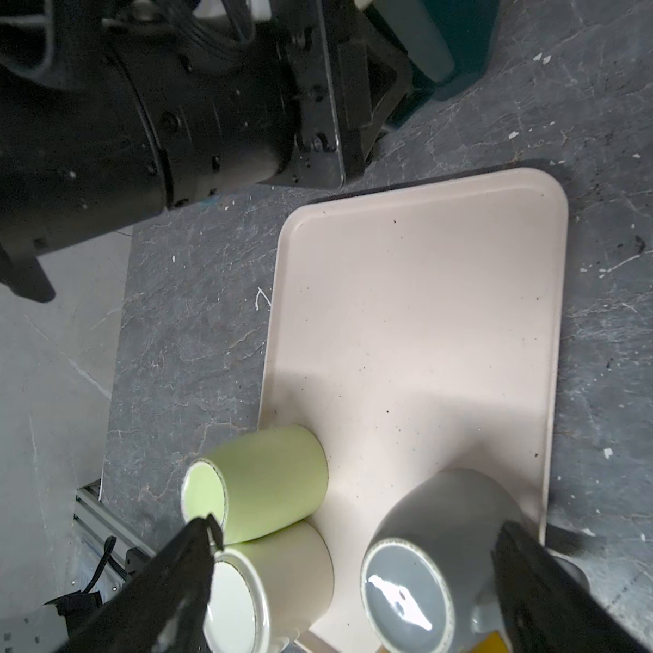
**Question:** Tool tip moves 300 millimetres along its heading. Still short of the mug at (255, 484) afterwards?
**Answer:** no

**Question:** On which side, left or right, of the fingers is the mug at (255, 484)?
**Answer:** Relative to the end effector, the mug at (255, 484) falls on the left.

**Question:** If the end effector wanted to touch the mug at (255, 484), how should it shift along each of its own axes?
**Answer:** The TCP reaches the mug at (255, 484) after a tool-frame translation of 73 millimetres to the left, 141 millimetres down and 140 millimetres forward.

